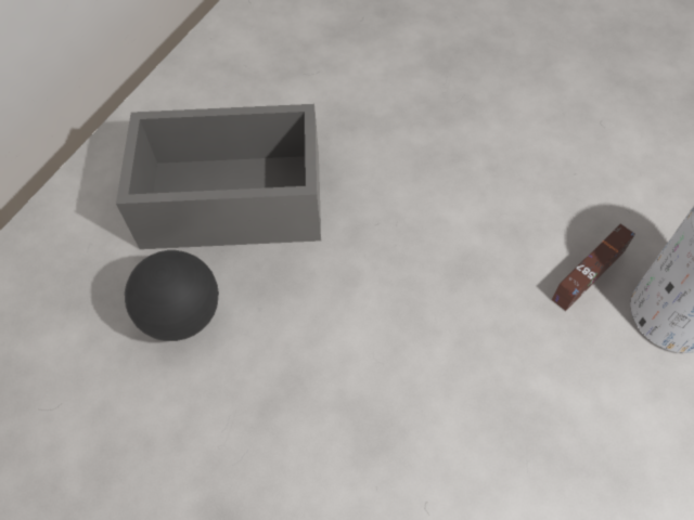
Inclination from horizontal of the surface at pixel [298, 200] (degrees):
89
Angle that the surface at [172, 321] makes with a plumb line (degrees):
27
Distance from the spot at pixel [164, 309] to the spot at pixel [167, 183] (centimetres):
15.7
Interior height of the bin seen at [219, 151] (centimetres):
5.5
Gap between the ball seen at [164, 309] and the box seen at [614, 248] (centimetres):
25.1
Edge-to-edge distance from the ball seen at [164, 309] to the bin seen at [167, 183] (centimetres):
3.0
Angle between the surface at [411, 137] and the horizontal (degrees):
0
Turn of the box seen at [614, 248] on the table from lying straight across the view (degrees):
44
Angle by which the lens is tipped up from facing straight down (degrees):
31
